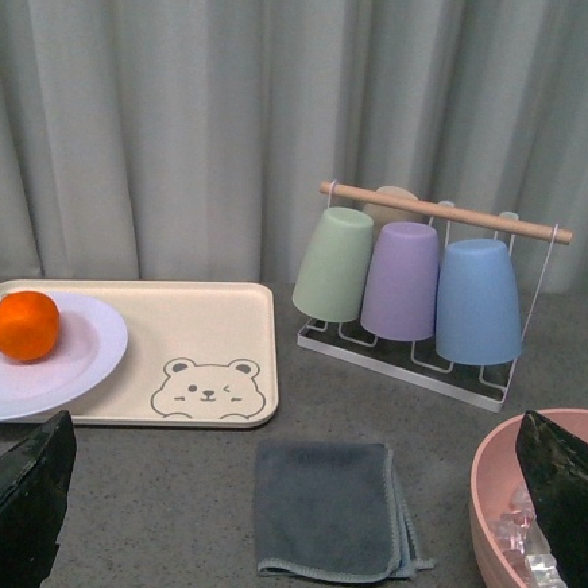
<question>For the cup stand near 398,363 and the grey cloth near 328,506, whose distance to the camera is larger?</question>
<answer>cup stand</answer>
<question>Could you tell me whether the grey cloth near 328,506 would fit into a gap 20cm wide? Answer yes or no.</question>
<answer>Yes.</answer>
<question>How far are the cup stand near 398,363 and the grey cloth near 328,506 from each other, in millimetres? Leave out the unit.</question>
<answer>221</answer>
